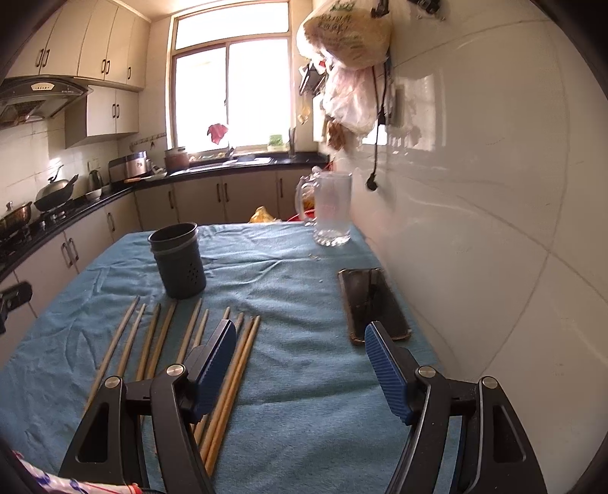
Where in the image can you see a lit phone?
no lit phone in this image

Find a blue cloth and give the pixel.
(296, 289)

Which has more distance from the camera: pixel (197, 321) or pixel (453, 343)?
pixel (453, 343)

Taking depth into account, what's the distance between pixel (359, 372) and pixel (220, 431) in mm? Digits only.
153

Which has the larger distance to the camera, the dark round utensil holder or pixel (326, 118)?
pixel (326, 118)

